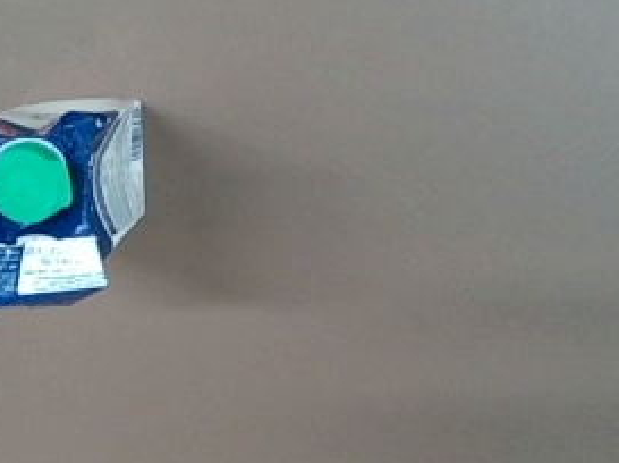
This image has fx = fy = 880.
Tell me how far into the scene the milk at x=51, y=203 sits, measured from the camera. Its depth is about 33.5 cm.
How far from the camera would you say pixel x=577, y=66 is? 55.7 cm, roughly.
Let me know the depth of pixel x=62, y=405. I'd estimate 55.6 cm.
